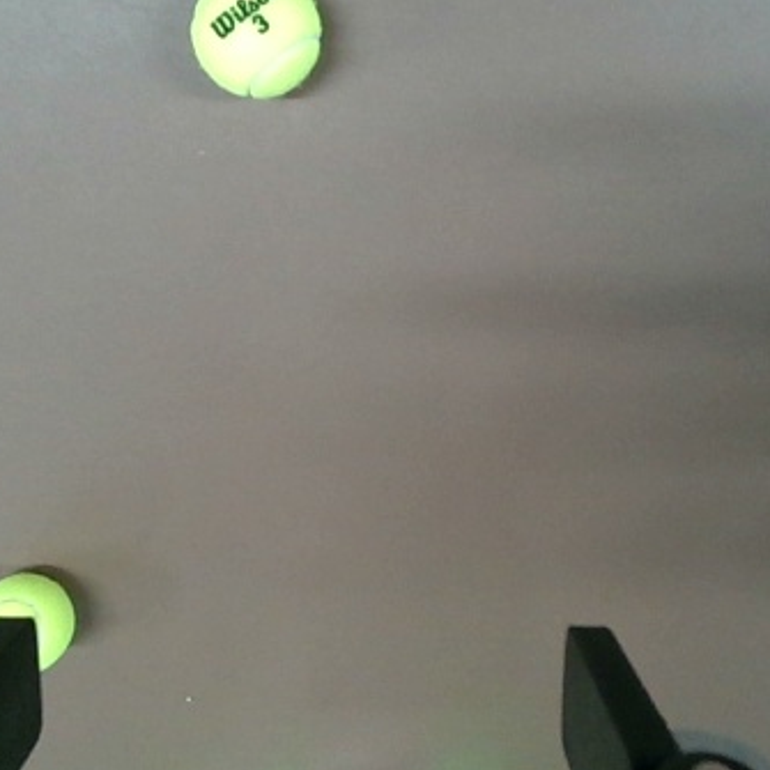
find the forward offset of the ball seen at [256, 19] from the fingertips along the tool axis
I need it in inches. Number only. 12.2
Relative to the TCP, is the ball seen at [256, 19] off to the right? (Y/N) N
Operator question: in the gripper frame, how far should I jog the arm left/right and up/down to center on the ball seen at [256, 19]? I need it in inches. 1.7 left; 7.9 up
